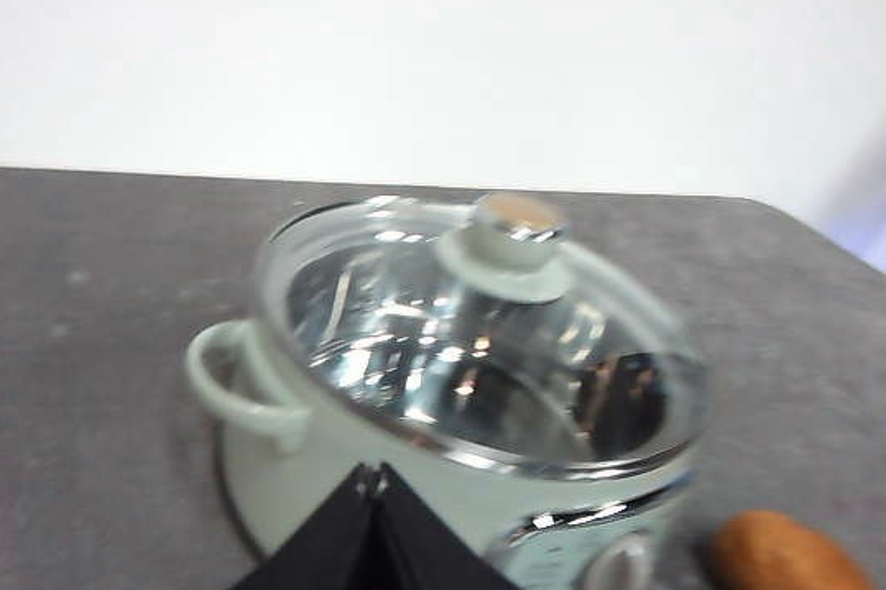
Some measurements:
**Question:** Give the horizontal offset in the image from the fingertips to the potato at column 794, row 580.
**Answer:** right by 23.0 centimetres

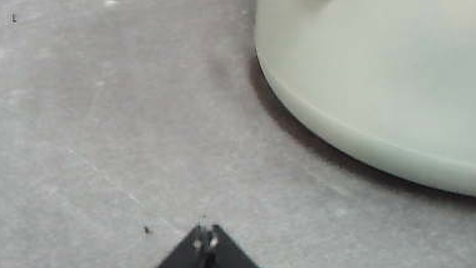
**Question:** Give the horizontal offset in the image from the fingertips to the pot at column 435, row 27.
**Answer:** right by 8.8 centimetres

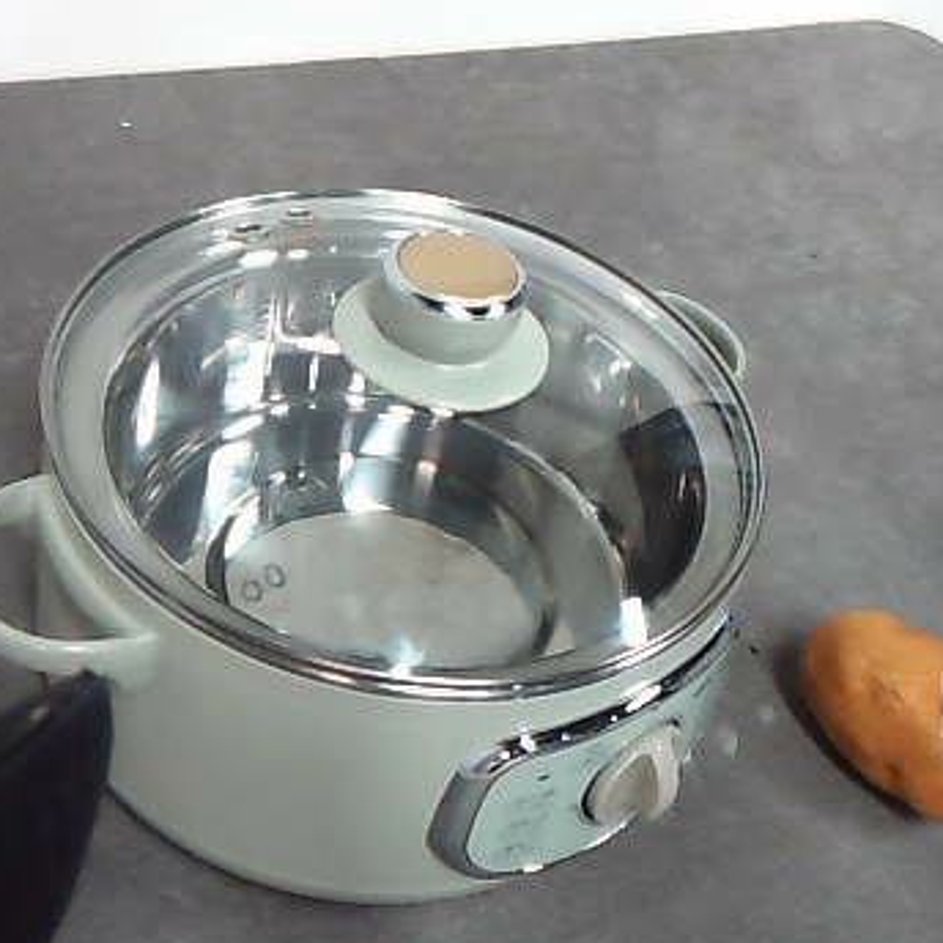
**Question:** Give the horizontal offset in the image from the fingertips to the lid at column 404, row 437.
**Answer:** left by 5.4 centimetres

